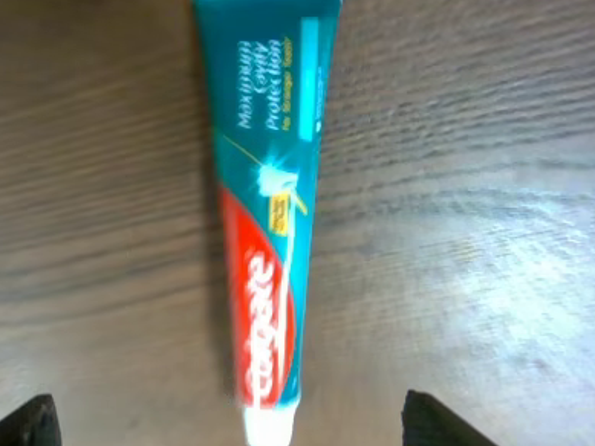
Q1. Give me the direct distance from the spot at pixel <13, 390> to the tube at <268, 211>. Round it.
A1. 13 cm

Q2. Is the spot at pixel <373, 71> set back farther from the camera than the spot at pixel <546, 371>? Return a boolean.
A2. false

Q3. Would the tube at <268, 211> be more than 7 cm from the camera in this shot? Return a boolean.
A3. true

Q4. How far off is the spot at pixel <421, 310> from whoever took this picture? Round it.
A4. 17 cm

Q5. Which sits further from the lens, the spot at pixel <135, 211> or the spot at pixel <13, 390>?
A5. the spot at pixel <13, 390>

